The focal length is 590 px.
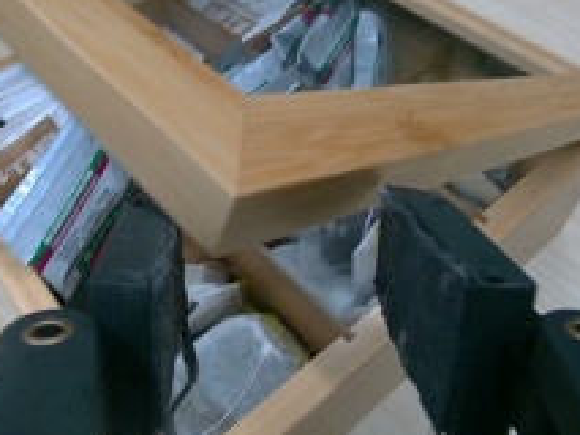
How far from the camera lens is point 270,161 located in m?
0.086

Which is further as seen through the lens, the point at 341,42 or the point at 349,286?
the point at 341,42

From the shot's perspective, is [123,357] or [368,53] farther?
[368,53]

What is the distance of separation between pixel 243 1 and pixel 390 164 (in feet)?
0.801

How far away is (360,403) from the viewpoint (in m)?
0.232

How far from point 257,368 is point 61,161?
10.9 cm

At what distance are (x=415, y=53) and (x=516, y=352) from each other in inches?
9.48

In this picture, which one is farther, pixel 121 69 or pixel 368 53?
pixel 368 53

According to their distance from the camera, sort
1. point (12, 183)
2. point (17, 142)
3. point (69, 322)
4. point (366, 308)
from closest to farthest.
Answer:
1. point (69, 322)
2. point (366, 308)
3. point (12, 183)
4. point (17, 142)

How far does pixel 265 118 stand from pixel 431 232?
3.1 cm

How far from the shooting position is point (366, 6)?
0.302m

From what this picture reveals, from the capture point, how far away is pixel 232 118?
91mm

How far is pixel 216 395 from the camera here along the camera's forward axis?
0.680ft

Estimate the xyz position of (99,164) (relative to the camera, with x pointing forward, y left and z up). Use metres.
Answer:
(0.237, 0.079, 0.022)

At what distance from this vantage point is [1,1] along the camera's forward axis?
111 mm

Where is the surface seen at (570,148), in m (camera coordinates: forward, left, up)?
(0.245, -0.110, 0.028)

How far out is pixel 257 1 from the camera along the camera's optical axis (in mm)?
317

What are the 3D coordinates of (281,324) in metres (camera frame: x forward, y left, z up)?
(0.232, 0.004, -0.042)

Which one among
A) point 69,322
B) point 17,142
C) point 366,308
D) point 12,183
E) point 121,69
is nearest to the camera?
point 69,322

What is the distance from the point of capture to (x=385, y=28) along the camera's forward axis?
292 mm

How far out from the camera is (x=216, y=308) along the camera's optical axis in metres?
0.230

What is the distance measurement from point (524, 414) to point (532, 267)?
0.793 ft

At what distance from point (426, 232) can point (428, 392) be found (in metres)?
0.022
